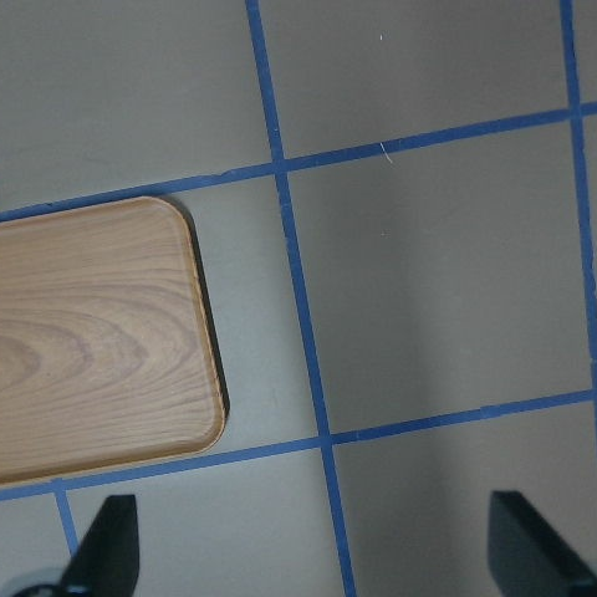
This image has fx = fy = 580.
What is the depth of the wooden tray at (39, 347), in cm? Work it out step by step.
Physical size ≈ 22.5 cm
Opposite edges: (10, 221), (55, 475)
Size in pixels = √((55 - 10)² + (475 - 221)²) = 258 px
Depth = focal length × physical size / size in pixels = 580 × 22.5 / 258 = 50.6 cm
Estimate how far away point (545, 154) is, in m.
0.47
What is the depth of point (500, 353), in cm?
49.7
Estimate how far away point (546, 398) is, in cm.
50.3
